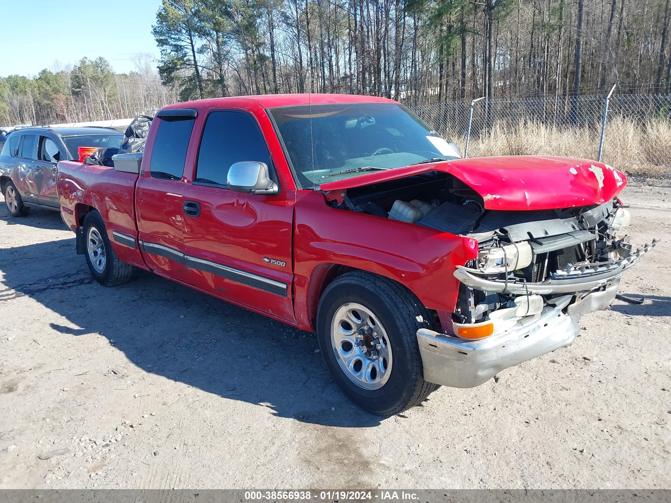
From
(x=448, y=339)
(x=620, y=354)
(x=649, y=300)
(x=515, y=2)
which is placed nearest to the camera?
(x=448, y=339)

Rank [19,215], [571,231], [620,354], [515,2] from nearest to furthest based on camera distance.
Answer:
[571,231]
[620,354]
[19,215]
[515,2]

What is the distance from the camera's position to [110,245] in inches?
222

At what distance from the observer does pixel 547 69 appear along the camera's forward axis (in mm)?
30656

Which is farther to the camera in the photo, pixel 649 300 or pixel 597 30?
pixel 597 30

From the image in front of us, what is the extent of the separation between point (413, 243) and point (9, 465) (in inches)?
106

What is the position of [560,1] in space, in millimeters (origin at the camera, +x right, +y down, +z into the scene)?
(13058, -14478, 28312)

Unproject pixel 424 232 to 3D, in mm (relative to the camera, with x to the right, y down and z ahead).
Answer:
(491, -104, 2701)

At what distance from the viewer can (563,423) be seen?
2971 millimetres

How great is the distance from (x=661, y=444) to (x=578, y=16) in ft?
93.1

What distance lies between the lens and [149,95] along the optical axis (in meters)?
71.7

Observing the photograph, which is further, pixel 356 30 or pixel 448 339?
pixel 356 30

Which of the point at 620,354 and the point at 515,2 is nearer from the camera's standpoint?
the point at 620,354

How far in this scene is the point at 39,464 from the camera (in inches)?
113

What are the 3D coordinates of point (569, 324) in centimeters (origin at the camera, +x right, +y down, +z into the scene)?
(142, 44, 296)

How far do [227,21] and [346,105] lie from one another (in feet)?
111

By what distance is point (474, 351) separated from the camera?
2.55 m

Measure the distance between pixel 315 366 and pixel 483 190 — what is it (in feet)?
6.62

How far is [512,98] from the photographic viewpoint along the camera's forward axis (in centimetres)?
2880

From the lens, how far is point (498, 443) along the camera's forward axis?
2836mm

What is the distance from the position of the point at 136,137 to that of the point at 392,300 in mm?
5463

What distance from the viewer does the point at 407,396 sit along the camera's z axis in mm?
2881

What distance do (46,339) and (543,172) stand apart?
4507 millimetres
